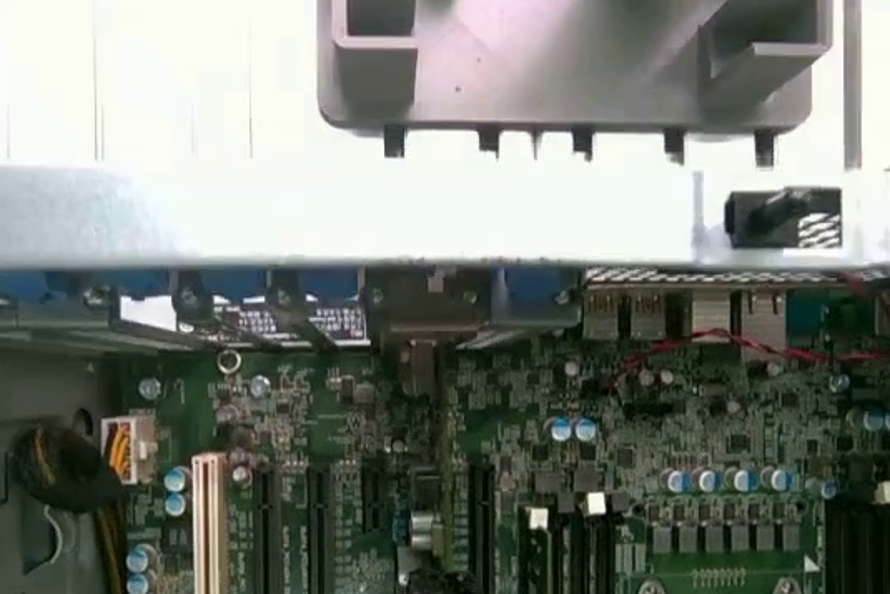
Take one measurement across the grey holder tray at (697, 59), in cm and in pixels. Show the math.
True span ≈ 18.7 cm
Edge pixels: (318, 58), (815, 58)
Apparent span = 815 - 318 = 497 px
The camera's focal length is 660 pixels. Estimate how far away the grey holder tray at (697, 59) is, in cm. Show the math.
Depth = focal length * true span / apparent span = 660 * 18.7 / 497 = 24.8 cm
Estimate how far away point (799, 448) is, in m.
0.259
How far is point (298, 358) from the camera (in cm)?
25.0
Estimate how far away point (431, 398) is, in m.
0.248
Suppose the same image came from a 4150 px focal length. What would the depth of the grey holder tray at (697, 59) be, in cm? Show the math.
Depth = focal length * true span / apparent span = 4150 * 18.7 / 497 = 156.1 cm
